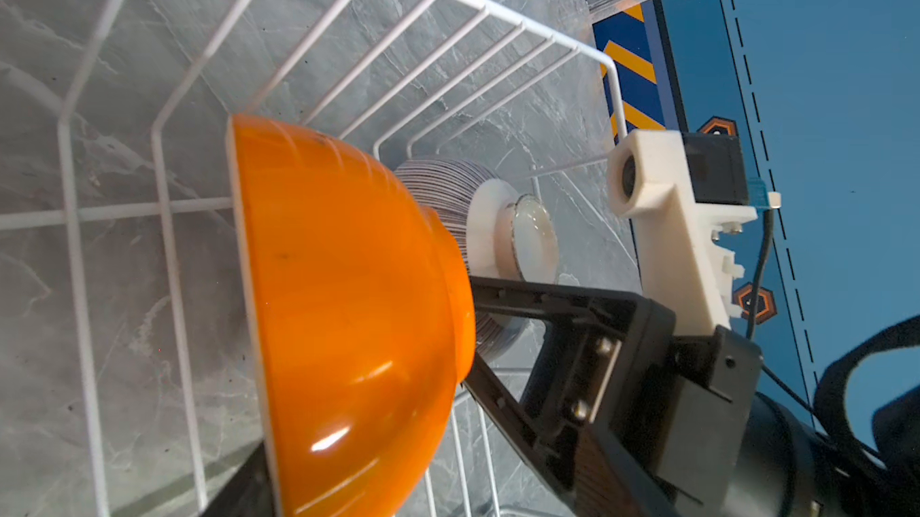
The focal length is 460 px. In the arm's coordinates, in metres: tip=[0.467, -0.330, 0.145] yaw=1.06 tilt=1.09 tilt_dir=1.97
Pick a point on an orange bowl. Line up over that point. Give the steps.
Orange bowl: at (354, 270)
Spot straight below the gripper: (410, 450)
Offset right in the image ≈ -0.018 m
Offset up in the image ≈ 0.035 m
Image right, in the arm's axes = (cos(yaw), sin(yaw)) = (cos(1.06), sin(1.06)) = (0.489, 0.872)
Image up, in the arm's axes = (-sin(yaw), cos(yaw)) = (-0.872, 0.489)
Move = offset right × image right + offset up × image up = -0.018 × (0.489, 0.872) + 0.035 × (-0.872, 0.489) = (-0.039, 0.001) m
Goal = tip + move = (0.467, -0.330) + (-0.039, 0.001) = (0.428, -0.329) m
Distance to move = √((-0.039)² + 0.001²) = 0.039 m
Lined up before the move (within 0.02 m)? 0.039 ≥ 0.02, so no
